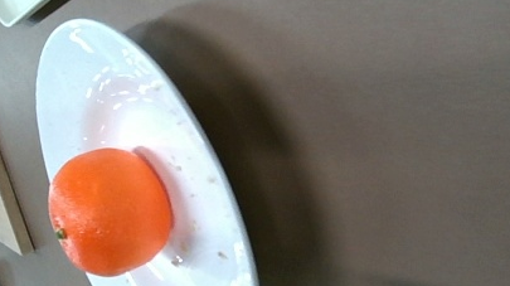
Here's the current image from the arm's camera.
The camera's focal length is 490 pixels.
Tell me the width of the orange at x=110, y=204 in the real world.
2.4 inches.
